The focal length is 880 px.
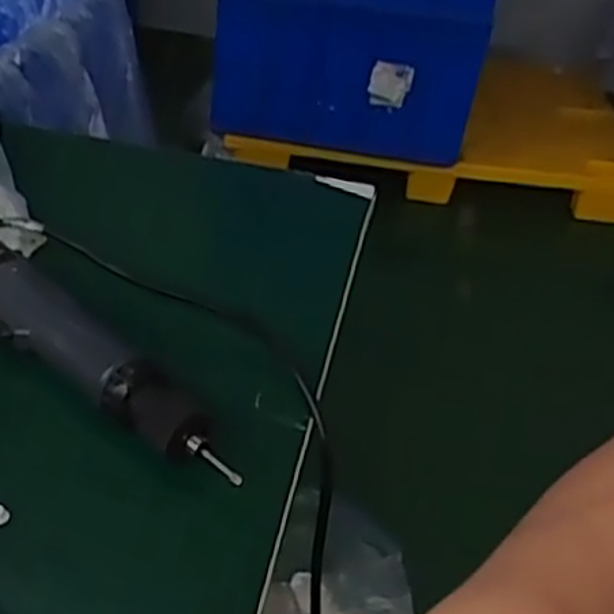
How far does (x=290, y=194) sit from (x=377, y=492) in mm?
933

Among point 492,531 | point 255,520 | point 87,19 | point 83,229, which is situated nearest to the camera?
point 255,520

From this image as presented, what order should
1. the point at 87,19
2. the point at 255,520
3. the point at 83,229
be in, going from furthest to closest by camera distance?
the point at 87,19
the point at 83,229
the point at 255,520

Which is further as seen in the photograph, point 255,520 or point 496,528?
point 496,528

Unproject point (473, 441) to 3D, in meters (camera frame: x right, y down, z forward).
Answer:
(0.293, 0.242, 1.596)

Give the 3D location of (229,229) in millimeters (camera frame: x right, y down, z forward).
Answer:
(-78, -77, 887)

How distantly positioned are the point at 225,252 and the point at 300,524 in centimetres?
34.9

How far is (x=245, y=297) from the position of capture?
953 mm

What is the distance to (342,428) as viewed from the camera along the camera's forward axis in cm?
157.4

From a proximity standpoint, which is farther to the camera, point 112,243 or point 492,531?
point 492,531

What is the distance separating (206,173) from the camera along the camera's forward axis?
0.834 meters

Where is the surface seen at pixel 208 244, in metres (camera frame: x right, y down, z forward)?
(-0.102, -0.064, 0.910)

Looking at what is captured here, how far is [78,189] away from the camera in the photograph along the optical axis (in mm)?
894

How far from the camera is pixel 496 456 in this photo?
1.606 meters

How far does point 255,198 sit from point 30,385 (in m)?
0.397

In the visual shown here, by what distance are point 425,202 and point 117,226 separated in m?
1.541

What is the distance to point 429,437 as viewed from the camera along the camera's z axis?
1614mm

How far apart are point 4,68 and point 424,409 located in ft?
3.122

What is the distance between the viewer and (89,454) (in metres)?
0.463

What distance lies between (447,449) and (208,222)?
0.878 meters

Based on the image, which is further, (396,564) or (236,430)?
(396,564)

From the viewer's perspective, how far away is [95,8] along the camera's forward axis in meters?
1.146

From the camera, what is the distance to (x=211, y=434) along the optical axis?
17.94 inches
